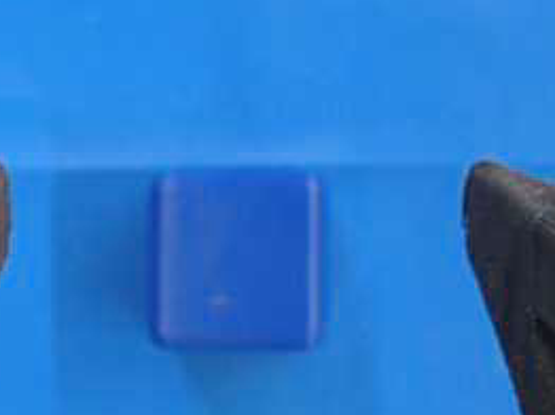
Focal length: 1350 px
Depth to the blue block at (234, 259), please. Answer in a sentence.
In this image, the depth of the blue block at (234, 259) is roughly 12.2 inches.

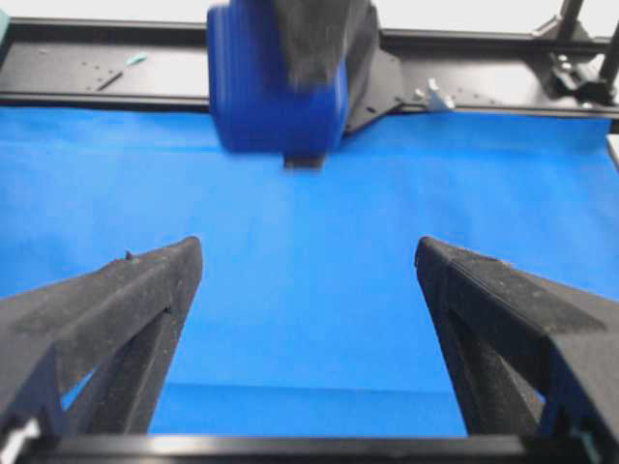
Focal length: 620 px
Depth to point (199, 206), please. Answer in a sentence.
In this image, the depth of point (199, 206) is roughly 22.5 inches.

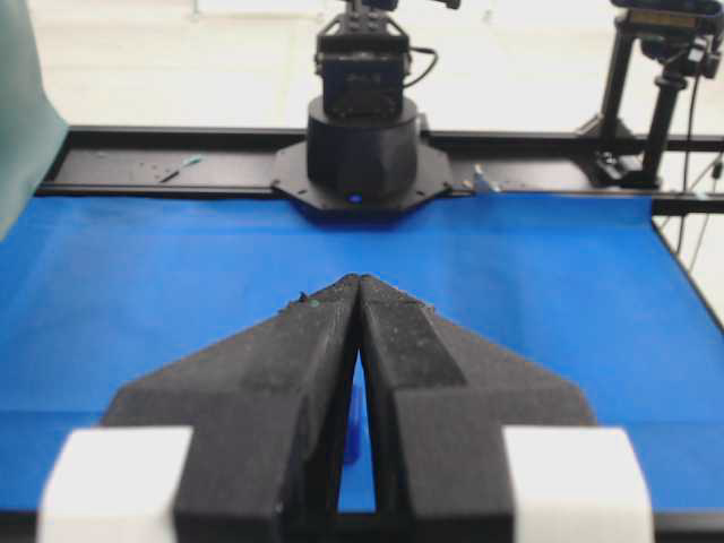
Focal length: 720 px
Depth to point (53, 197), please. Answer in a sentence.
In this image, the depth of point (53, 197) is roughly 31.9 inches.

